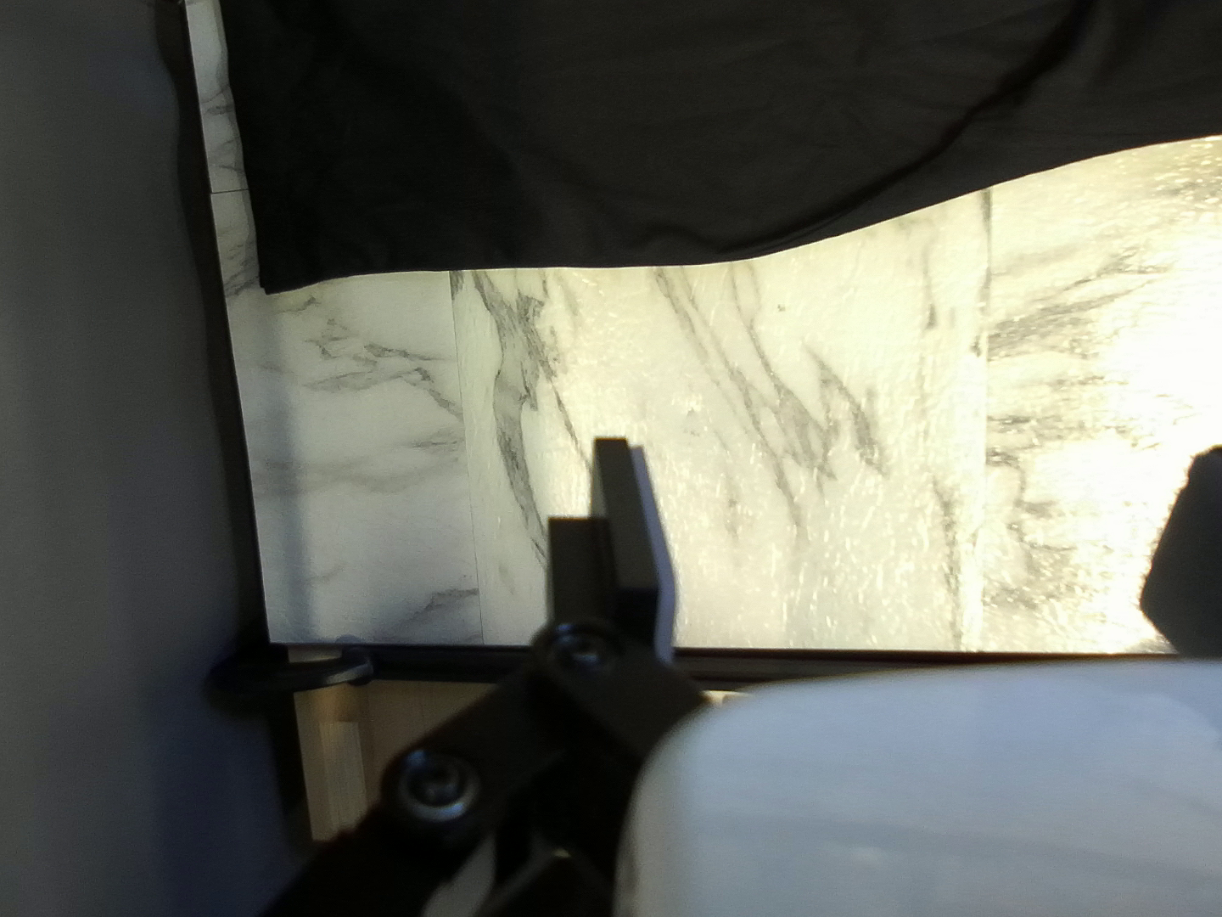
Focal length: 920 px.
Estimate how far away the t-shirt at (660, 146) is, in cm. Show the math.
True size ≈ 50.5 cm
Opposite edges: (243, 146), (1140, 146)
Size in the image = 1140 − 243 = 897 px
Depth = focal length × true size ÷ size in the image = 920 × 50.5 ÷ 897 = 51.8 cm
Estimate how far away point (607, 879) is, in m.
0.102
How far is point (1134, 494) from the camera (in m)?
0.506
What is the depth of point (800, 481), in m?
0.546
